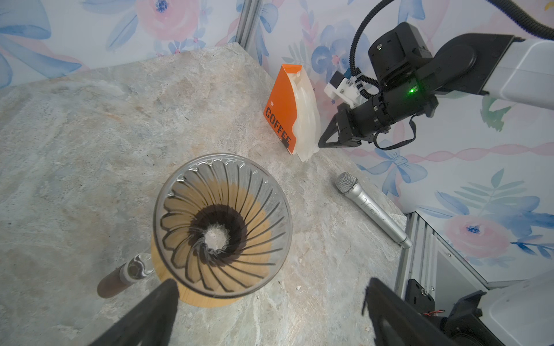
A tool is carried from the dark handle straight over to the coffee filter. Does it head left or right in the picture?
Right
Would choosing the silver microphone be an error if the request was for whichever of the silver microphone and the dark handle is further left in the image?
Yes
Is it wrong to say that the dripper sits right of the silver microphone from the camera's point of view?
Yes
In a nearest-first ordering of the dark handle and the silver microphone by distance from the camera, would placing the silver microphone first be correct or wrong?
Wrong
